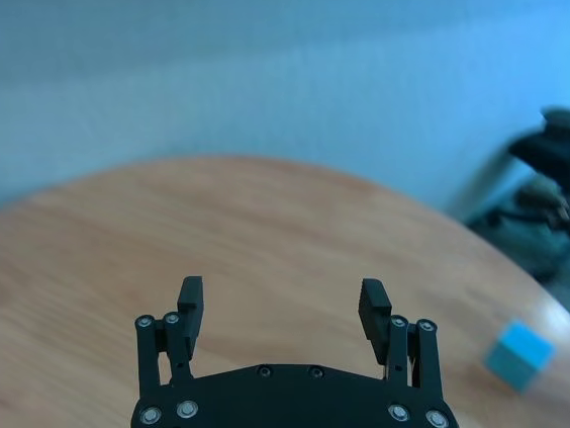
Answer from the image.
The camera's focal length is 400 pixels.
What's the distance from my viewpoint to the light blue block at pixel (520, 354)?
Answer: 0.274 m
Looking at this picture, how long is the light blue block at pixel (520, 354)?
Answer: 0.041 m
